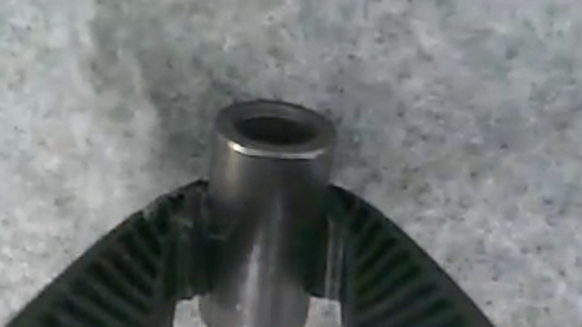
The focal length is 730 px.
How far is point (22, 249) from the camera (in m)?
0.135
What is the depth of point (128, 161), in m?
0.128
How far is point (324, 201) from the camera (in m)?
0.115
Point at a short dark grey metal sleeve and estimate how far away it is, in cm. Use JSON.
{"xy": [272, 146], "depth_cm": 10.9}
